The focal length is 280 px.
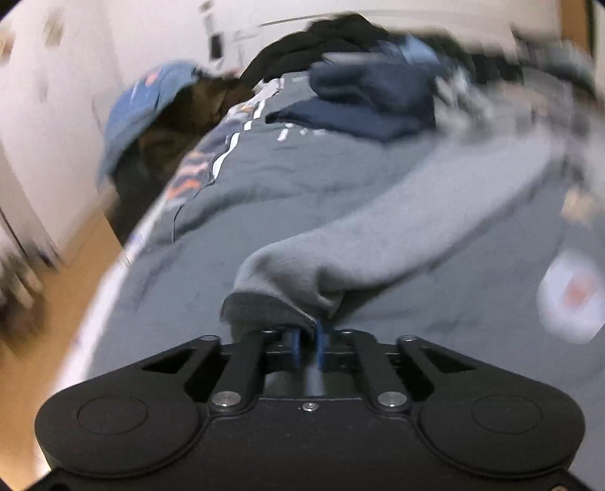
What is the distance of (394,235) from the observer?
0.208 meters

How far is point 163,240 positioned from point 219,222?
6.1 cm

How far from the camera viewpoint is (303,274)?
14.5 cm

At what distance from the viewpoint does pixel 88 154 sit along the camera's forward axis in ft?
4.175

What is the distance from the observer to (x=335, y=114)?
18.40 inches

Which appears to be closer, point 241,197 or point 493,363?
point 493,363

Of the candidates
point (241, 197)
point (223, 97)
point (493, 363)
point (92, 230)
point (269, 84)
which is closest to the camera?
point (493, 363)

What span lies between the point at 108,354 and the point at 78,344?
0.063 meters

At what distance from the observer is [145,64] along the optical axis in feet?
4.778

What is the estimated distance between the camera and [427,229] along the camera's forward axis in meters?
0.217

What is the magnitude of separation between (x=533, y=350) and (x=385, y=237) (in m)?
0.139

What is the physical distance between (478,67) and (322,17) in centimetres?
110.2

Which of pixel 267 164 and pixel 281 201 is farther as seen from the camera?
pixel 267 164

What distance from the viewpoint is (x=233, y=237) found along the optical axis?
0.253m

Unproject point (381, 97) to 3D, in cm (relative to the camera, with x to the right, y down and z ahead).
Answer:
(12.6, -26.3, 43.6)

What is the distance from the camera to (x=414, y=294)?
0.600 feet

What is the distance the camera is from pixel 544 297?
158 mm

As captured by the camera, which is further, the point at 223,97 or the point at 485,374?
the point at 223,97

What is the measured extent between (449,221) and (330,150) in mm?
207

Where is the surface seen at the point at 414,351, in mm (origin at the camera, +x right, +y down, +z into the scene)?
(34, 34, 82)

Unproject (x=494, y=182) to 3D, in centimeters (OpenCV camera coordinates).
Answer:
(20.5, -7.1, 26.0)

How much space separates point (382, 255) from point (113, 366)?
0.726 ft

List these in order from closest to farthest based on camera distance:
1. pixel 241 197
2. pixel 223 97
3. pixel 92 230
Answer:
pixel 241 197 → pixel 223 97 → pixel 92 230
